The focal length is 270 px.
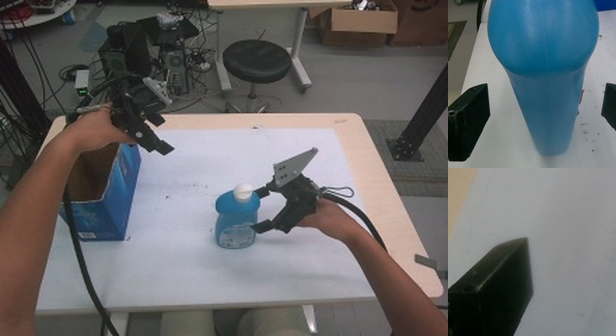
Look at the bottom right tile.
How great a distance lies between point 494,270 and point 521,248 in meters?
0.018

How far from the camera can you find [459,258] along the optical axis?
0.362 metres

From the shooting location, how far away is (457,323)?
0.076 m

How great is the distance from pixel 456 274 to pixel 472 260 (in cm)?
2.6

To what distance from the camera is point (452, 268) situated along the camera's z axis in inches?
14.32

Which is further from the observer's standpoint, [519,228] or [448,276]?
[448,276]

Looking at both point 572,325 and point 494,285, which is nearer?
point 494,285

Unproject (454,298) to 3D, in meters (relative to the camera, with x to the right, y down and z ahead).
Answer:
(-0.019, 0.012, 0.074)

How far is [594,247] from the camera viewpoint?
0.984 ft

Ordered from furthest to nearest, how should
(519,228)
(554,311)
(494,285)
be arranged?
(519,228)
(554,311)
(494,285)

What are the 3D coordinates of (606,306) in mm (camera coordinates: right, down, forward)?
(81, 60, 285)

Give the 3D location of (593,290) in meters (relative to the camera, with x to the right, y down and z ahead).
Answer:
(0.068, 0.043, 0.293)

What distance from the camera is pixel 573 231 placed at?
31.2 cm

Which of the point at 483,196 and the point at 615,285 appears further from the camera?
the point at 483,196

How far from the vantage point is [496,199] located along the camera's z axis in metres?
0.357

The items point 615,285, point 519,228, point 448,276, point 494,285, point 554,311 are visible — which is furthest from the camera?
point 448,276

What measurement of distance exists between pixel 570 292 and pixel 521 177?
0.159 metres

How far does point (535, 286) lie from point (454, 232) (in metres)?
0.129

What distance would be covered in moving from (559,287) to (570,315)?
0.112ft

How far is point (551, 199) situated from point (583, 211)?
43 mm

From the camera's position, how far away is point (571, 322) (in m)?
0.297

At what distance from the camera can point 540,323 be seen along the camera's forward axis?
310mm

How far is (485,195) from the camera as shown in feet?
1.194
